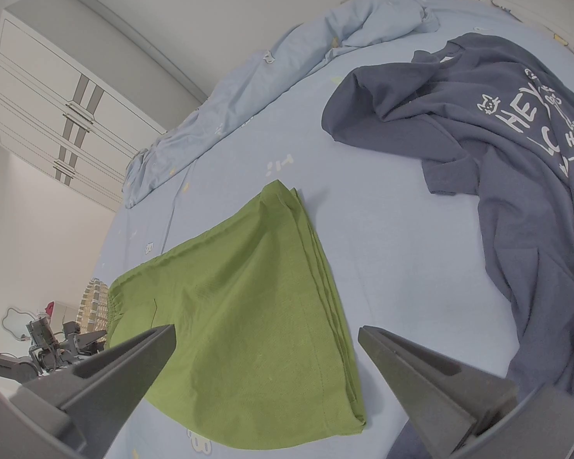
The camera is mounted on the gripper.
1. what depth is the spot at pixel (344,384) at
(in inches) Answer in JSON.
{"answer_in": 5.1}
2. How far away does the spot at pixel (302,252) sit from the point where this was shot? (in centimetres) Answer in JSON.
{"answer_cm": 21.2}
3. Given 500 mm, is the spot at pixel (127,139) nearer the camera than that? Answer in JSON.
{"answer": false}
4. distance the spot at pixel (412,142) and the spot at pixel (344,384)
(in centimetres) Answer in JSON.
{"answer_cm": 24.2}
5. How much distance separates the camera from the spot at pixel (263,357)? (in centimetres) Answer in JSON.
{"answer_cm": 17.3}
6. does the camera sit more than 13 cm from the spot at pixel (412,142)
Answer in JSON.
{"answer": true}
